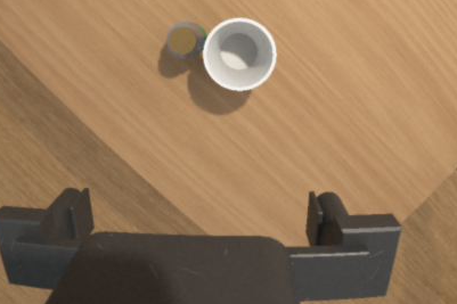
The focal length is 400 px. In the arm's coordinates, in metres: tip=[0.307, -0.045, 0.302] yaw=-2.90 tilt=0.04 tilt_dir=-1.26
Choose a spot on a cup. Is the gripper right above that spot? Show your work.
Cup: pixel (239, 54)
Where the gripper would land: (222, 95)
Gap right in the image ≈ 0.022 m
Gap up in the image ≈ 0.054 m
Image right, in the arm's axes = (cos(yaw), sin(yaw)) = (cos(-2.90), sin(-2.90)) = (-0.971, -0.239)
Image up, in the arm's axes = (-sin(yaw), cos(yaw)) = (0.239, -0.971)
Move = gap right * image right + gap up * image up = 0.022 * (-0.971, -0.239) + 0.054 * (0.239, -0.971) = (-0.008, -0.058) m
Target = tip + move = (0.307, -0.045) + (-0.008, -0.058) = (0.299, -0.103) m
Length of the move = sqrt((-0.008)^2 + (-0.058)^2) = 0.059 m
Lined up (within 0.02 m)? 0.059 >= 0.02, so no
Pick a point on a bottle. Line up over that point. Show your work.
Bottle: pixel (186, 40)
Where the gripper would land: (222, 95)
Gap right in the image ≈ -0.037 m
Gap up in the image ≈ 0.072 m
Image right, in the arm's axes = (cos(yaw), sin(yaw)) = (cos(-2.90), sin(-2.90)) = (-0.971, -0.239)
Image up, in the arm's axes = (-sin(yaw), cos(yaw)) = (0.239, -0.971)
Move = gap right * image right + gap up * image up = -0.037 * (-0.971, -0.239) + 0.072 * (0.239, -0.971) = (0.053, -0.061) m
Target = tip + move = (0.307, -0.045) + (0.053, -0.061) = (0.360, -0.106) m
Length of the move = sqrt(0.053^2 + (-0.061)^2) = 0.081 m
Lined up before moving (within 0.02 m)? 0.081 >= 0.02, so no
